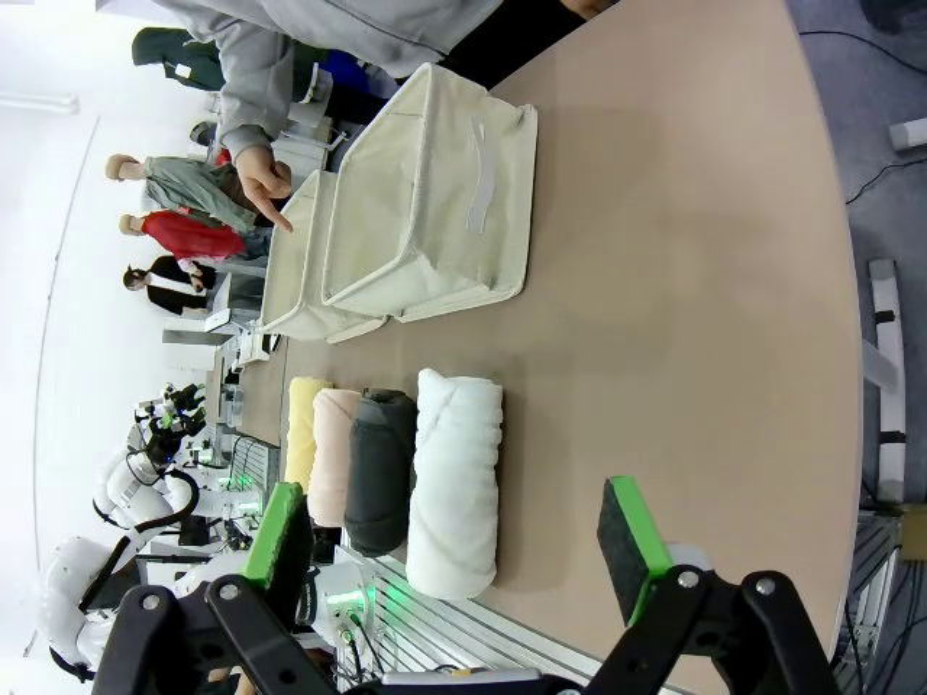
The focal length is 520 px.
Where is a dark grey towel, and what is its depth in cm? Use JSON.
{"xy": [384, 419], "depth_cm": 61.4}
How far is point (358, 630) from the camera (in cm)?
100.9
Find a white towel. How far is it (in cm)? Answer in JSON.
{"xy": [455, 495], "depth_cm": 46.0}
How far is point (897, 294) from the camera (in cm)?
83.2
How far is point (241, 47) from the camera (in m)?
0.676
